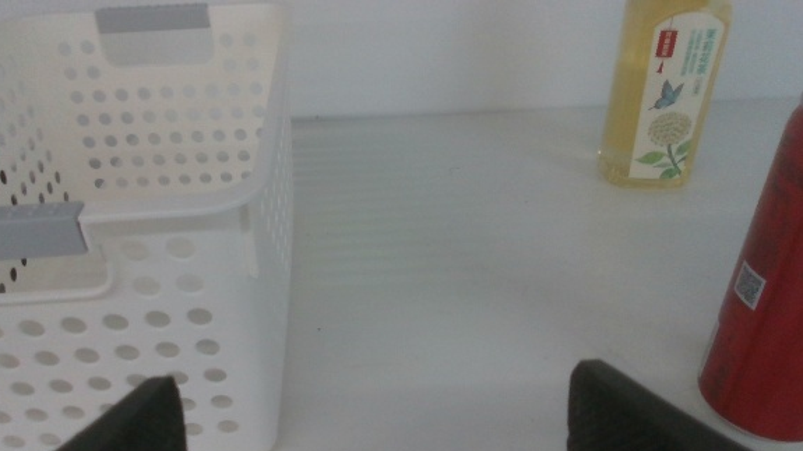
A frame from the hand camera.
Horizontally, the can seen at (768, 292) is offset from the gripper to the right.
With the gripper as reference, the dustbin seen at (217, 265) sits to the left.
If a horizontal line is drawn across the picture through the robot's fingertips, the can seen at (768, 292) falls above it.
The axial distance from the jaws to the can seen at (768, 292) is 13.1 centimeters.
